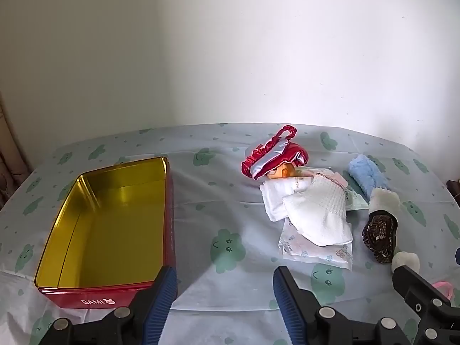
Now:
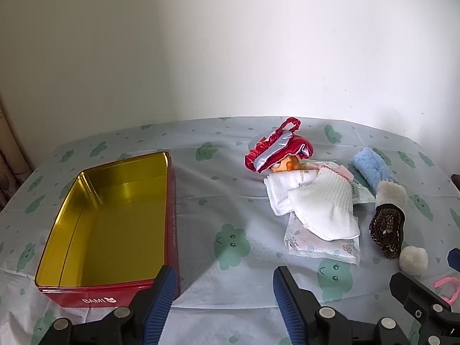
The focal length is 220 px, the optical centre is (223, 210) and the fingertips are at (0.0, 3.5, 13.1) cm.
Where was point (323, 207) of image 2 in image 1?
[317, 213]
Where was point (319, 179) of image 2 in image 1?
[313, 186]
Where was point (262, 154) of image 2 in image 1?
[258, 161]
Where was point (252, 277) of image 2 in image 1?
[247, 280]
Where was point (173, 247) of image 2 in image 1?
[171, 250]
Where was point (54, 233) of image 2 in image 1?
[53, 235]
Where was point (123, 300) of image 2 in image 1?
[122, 301]
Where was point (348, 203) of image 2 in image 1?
[342, 209]
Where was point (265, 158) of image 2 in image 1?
[261, 165]
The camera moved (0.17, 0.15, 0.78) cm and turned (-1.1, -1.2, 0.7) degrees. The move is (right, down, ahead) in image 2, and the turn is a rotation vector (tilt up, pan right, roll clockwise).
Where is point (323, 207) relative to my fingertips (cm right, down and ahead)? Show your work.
In image 1: (317, 213)
Lens distortion: small
Without the rotation = (317, 213) rotated by (1.1, 1.2, -0.7) degrees = (323, 208)
Disparity in y = 208 - 207 = 1 px, too small to triangulate
Depth by eye ~ 23.8 cm
Right of the camera ~ 11.7 cm
Down from the camera ~ -0.4 cm
Offset = (right, down, depth) - fingertips = (11.7, -0.4, 23.8) - (0.0, 3.5, 13.1) = (11.7, -3.9, 10.7) cm
If I closed now, would that point be between the fingertips? no
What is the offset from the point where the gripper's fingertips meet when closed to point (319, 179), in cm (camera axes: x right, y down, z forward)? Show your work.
In image 1: (313, 186)
Lens distortion: small
Without the rotation = (313, 186) rotated by (1.1, 1.2, -0.7) degrees = (318, 180)
Disparity in x = 318 - 319 = -1 px, too small to triangulate
Depth by eye ~ 25.7 cm
Right of the camera ~ 12.1 cm
Down from the camera ~ -3.9 cm
Offset = (right, down, depth) - fingertips = (12.1, -3.9, 25.7) - (0.0, 3.5, 13.1) = (12.1, -7.4, 12.6) cm
If I closed now, would that point be between the fingertips? no
